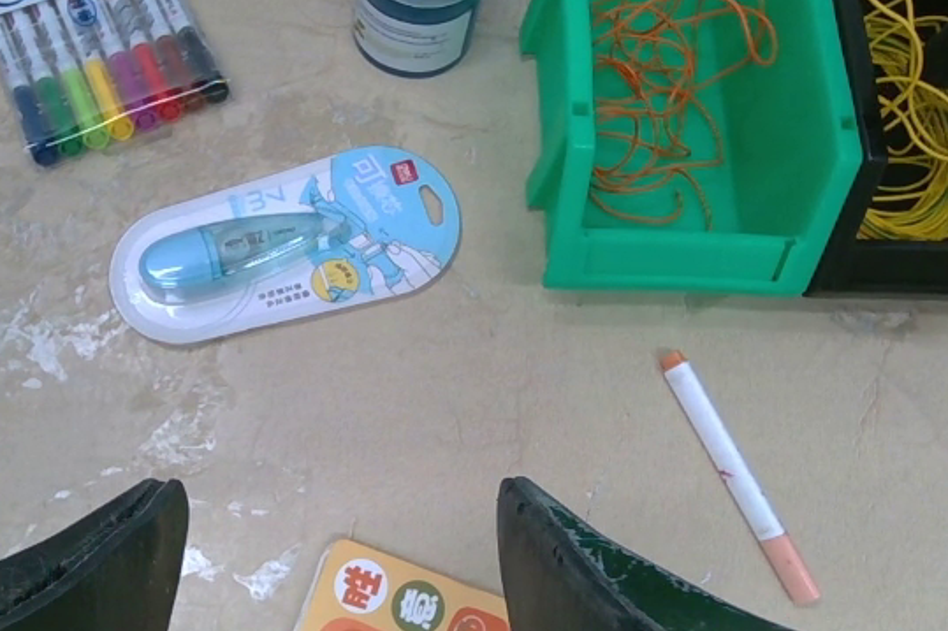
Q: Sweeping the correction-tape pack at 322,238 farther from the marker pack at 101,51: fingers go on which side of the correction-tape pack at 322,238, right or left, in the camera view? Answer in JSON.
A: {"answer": "left"}
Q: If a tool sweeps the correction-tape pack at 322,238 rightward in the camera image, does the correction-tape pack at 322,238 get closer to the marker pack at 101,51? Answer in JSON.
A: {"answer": "no"}
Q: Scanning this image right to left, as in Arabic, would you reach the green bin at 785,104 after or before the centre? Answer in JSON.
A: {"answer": "before"}
